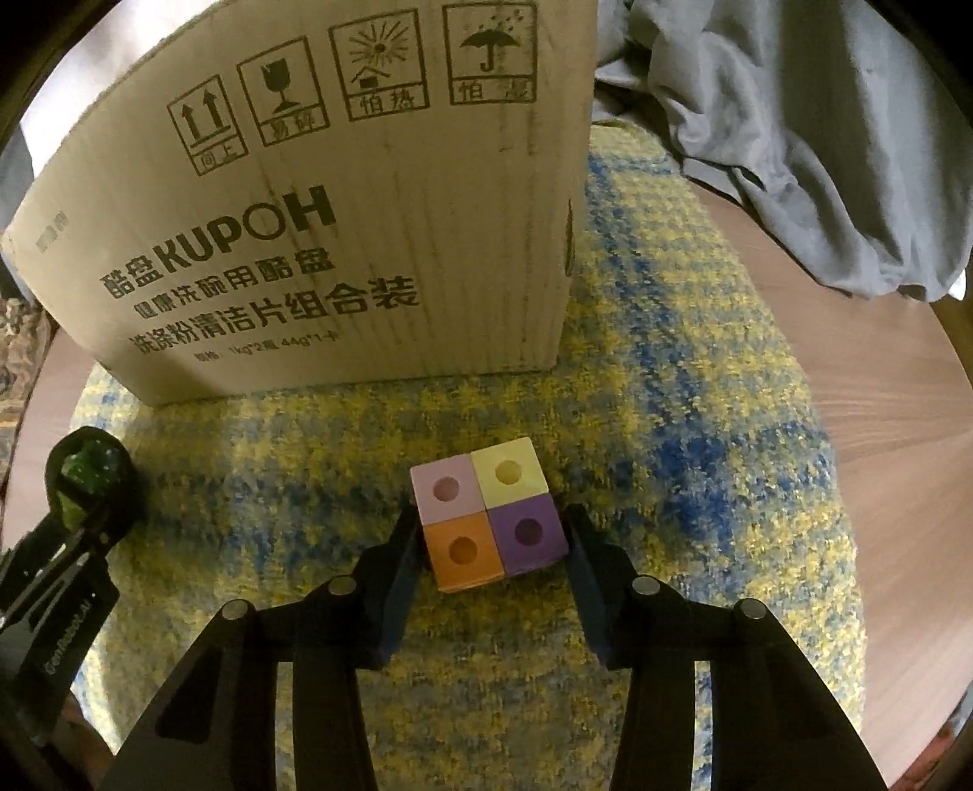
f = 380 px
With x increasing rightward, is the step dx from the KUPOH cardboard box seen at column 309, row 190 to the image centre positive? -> Yes.
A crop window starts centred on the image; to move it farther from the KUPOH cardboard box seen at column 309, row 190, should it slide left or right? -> Right.
